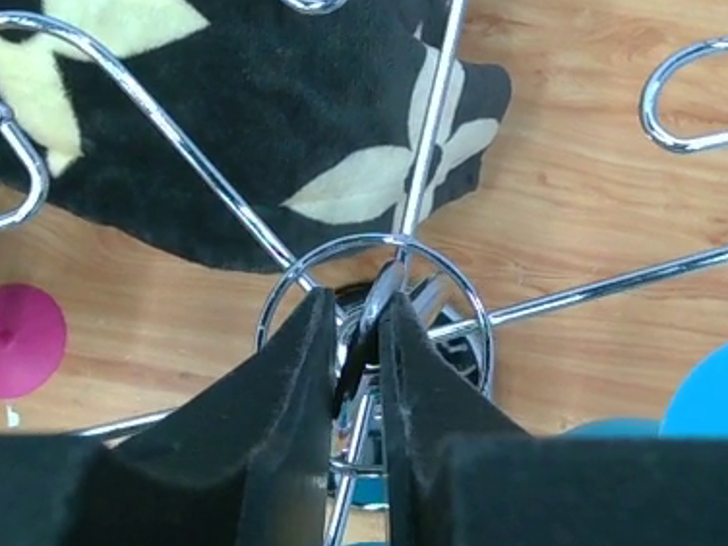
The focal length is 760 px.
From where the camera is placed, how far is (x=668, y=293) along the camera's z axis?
1.648ft

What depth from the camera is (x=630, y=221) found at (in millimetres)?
512

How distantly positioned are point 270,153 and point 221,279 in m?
0.181

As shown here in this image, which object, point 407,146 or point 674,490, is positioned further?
point 407,146

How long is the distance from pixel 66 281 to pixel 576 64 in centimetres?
38.8

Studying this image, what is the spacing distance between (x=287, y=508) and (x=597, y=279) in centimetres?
45.8

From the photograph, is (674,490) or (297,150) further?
(297,150)

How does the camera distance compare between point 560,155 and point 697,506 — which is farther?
point 560,155

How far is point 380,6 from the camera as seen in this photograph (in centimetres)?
33.6

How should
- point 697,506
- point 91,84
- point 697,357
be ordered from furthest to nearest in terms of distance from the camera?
point 697,357, point 91,84, point 697,506

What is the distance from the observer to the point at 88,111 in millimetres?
356

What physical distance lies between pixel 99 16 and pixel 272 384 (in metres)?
0.279

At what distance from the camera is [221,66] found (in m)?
0.330

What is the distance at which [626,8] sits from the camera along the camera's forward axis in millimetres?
540

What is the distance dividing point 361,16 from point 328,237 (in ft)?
0.369

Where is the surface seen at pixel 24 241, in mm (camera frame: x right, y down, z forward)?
(-232, -23, 522)

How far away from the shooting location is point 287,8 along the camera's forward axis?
0.322 meters

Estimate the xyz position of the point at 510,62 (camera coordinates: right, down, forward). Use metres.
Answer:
(0.106, -0.153, 0.535)

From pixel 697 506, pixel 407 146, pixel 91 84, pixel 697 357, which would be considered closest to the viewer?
pixel 697 506

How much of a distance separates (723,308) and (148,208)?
1.225 feet

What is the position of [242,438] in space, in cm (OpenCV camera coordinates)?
(-1.3, 1.7, 8.2)

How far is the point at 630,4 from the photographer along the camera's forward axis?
1.775 feet

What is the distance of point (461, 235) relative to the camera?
0.513 m
